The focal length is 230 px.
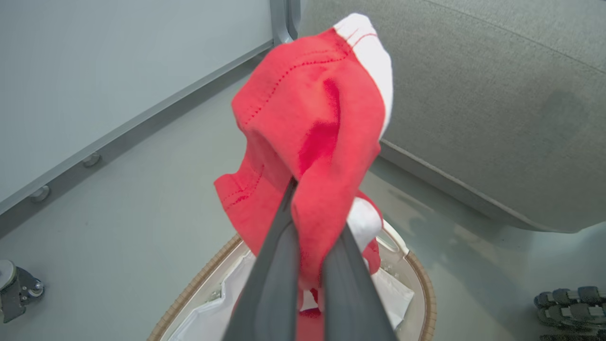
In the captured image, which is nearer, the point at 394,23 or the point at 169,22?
the point at 394,23

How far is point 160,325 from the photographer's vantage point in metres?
0.23

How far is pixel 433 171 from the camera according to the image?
1.295 feet

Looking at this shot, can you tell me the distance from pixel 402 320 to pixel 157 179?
505 mm

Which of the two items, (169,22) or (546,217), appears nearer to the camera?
(546,217)

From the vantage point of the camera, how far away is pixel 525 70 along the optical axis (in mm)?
246

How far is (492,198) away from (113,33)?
2.225ft

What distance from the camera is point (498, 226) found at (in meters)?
0.46

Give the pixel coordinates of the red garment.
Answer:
(312, 122)

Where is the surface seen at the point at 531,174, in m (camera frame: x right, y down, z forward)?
(0.306, 0.017, 0.294)

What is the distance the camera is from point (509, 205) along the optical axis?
34.6 cm

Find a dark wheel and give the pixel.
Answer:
(567, 303)

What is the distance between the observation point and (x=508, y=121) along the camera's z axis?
0.28 m

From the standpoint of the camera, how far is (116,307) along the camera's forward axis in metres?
0.35

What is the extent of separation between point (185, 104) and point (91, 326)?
1.623ft

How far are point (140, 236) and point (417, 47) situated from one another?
1.797ft

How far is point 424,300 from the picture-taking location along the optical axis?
259mm

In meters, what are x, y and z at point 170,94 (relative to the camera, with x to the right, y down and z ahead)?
(-0.301, -0.155, 0.509)

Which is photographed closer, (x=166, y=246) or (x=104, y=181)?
(x=166, y=246)
